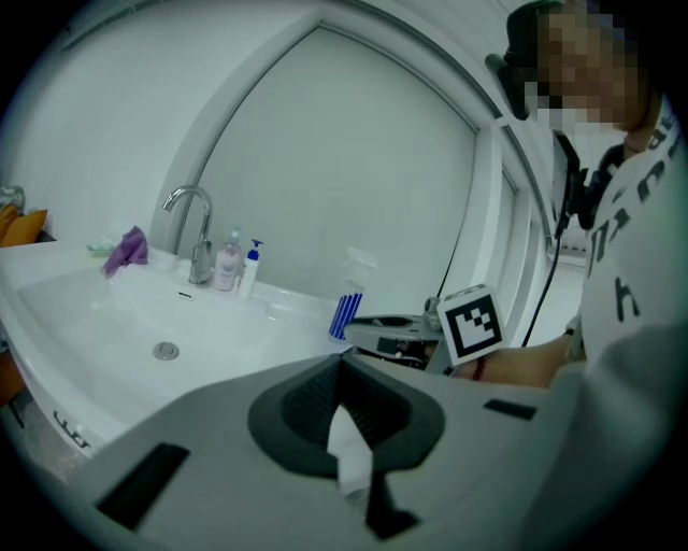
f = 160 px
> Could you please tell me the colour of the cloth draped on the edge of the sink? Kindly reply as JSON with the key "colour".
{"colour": "purple"}
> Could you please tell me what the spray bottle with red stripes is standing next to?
The spray bottle's stripes are actually blue rather than red, and it is standing by the sink.
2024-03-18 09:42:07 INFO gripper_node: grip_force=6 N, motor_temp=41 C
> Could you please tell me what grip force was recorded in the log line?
6 N
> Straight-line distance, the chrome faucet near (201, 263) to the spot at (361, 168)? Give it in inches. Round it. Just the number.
30
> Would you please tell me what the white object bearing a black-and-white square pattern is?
It is a cube-like marker block with a printed fiducial tag.
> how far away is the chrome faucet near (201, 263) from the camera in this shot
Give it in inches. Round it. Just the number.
14
